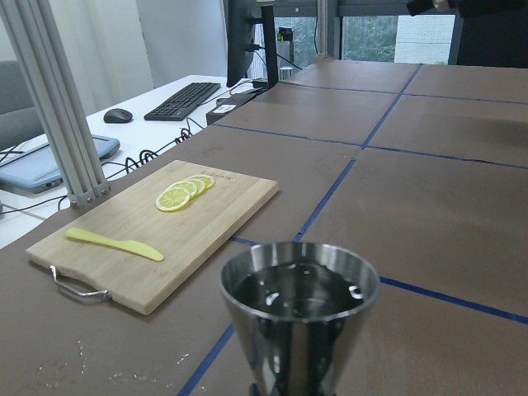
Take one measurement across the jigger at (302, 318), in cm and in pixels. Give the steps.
True span ≈ 4.7 cm
Endpoints: (231, 318), (366, 318)
Span in pixels = 366 - 231 = 135 px
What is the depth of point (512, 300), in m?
0.43
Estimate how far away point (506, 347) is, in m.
0.38
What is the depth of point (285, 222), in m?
0.60
